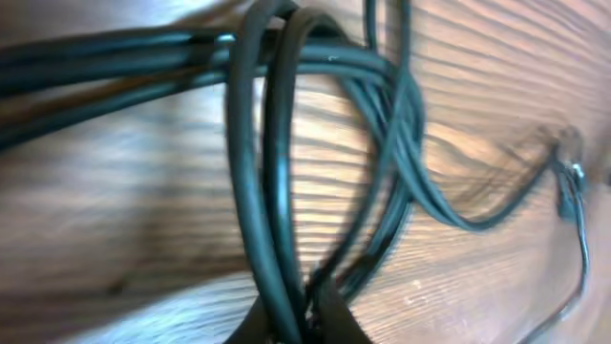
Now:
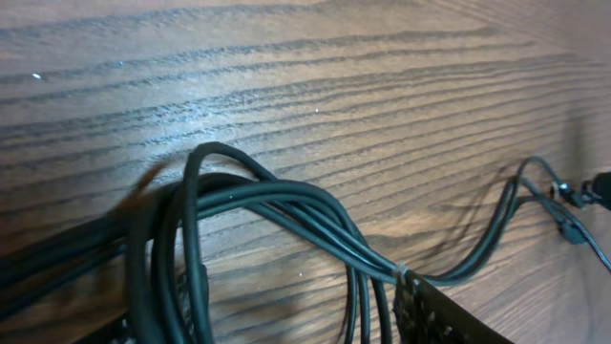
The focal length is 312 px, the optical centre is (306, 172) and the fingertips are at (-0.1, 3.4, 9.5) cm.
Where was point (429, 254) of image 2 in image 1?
[475, 184]
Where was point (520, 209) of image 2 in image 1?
[543, 177]
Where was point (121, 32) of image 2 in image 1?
out of view
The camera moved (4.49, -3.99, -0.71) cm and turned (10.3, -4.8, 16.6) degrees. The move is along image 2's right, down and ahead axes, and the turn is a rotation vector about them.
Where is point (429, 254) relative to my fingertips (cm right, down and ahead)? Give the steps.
Same point in image 1: (475, 184)
Lens distortion: small
With the camera's turn undone = (475, 184) rotated by (-10.3, 4.8, -16.6) degrees = (516, 186)
Disparity in x = 516 - 429 = 87 px
Pixels from centre = 516 - 306 = 210 px
Depth = (focal length * move right - pixels from centre * move ahead) / disparity = (312 * 4.49 - 210 * (-0.71)) / 87 = (1400.88 - (-149.1)) / 87 = 1549.98 / 87 = 17.8 cm
Right of the camera = (x - centre x) * depth / focal length = (429 - 306) * 17.8 / 312 = 7.0 cm
Down from the camera = (y - centre y) * depth / focal length = (254 - 172) * 17.8 / 312 = 4.7 cm
From the fingertips = (right, down, depth) - fingertips = (7.0, 4.7, 17.8) - (-0.1, 3.4, 9.5) = (7.1, 1.3, 8.3) cm
Between the fingers? no
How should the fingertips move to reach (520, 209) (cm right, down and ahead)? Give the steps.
Same point in image 1: (543, 177)
Lens distortion: small
With the camera's turn undone = (543, 177) rotated by (-10.3, 4.8, -16.6) degrees = (586, 158)
Disparity in x = 586 - 520 = 66 px
Pixels from centre = 586 - 306 = 280 px
Depth = (focal length * move right - pixels from centre * move ahead) / disparity = (312 * 4.49 - 280 * (-0.71)) / 66 = (1400.88 - (-198.8)) / 66 = 1599.68 / 66 = 24.2 cm
Right of the camera ~ 16.9 cm
Down from the camera ~ 2.9 cm
From the fingertips = (right, down, depth) - fingertips = (16.9, 2.9, 24.2) - (-0.1, 3.4, 9.5) = (17.0, -0.5, 14.7) cm
Between the fingers? no
